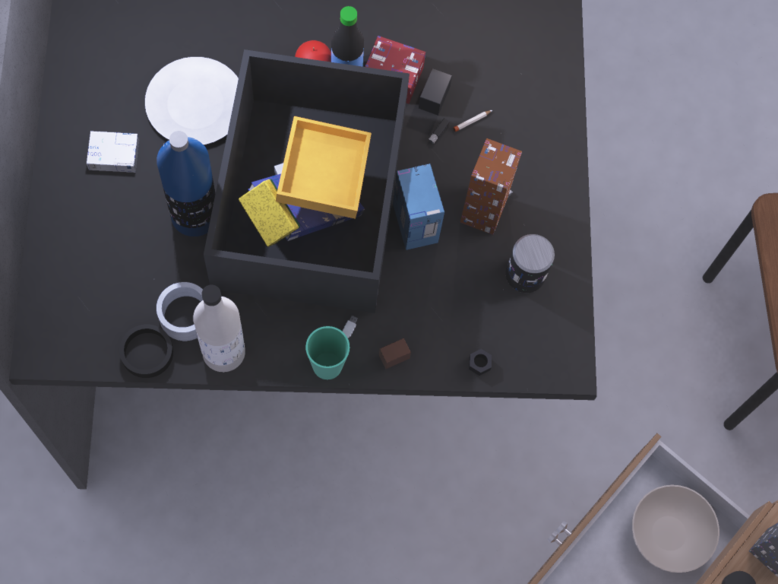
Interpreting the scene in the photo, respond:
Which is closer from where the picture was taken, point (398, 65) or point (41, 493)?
point (398, 65)

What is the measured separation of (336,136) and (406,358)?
1.371ft

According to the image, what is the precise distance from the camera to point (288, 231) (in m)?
2.390

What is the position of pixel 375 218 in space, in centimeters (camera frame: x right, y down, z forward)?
(-2.5, -13.6, 256.4)

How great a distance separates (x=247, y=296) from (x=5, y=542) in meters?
1.086

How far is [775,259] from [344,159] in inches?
42.80

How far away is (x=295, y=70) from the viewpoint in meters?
2.505

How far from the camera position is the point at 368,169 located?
2598mm

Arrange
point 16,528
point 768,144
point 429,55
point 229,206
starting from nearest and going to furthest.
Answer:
point 229,206 < point 429,55 < point 16,528 < point 768,144

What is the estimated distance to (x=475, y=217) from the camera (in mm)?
2528

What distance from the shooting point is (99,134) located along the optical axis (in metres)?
2.569

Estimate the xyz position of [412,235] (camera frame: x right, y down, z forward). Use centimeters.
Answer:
(4.2, -10.2, 248.6)

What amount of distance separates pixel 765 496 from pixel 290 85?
5.165ft

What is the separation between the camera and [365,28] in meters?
2.705

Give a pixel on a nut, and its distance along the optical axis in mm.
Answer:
(485, 357), 2470 mm

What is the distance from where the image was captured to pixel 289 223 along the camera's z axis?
238.6 cm

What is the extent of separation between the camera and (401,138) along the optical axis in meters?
2.627

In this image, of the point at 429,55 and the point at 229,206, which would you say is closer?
the point at 229,206
